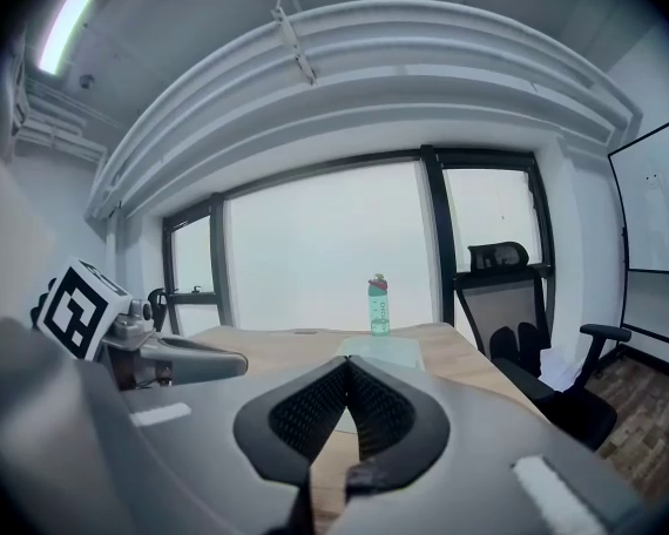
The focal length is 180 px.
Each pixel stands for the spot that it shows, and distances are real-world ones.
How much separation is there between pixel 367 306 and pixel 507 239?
41.90 inches

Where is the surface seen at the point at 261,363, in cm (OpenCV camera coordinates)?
(-27.0, 34.7, 57.7)

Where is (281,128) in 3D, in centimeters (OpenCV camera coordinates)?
(-33.5, -84.6, 90.0)

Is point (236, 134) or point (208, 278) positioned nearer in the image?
point (236, 134)

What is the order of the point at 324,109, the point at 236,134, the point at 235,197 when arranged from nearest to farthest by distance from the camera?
the point at 324,109 → the point at 236,134 → the point at 235,197

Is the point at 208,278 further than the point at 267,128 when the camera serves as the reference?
Yes

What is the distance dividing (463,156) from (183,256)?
2.64 m

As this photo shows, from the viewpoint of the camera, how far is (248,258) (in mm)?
1381

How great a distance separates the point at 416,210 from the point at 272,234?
1.04 meters

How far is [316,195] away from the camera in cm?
122.8

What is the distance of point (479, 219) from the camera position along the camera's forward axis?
3.011 ft

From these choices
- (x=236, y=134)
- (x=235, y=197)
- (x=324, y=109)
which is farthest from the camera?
(x=235, y=197)

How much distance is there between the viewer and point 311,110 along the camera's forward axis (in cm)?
83.9

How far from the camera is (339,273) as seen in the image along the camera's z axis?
3.890 ft

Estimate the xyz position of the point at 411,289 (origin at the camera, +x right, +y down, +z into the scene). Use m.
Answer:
(0.494, 0.140, 1.071)

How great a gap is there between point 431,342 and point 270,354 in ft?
2.05

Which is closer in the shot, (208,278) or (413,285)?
(413,285)

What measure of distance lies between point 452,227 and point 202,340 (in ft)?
5.13

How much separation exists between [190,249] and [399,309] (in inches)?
79.76

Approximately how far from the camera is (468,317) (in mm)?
655

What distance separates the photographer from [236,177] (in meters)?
1.19

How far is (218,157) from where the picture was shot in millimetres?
1021

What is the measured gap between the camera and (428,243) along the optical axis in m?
1.03
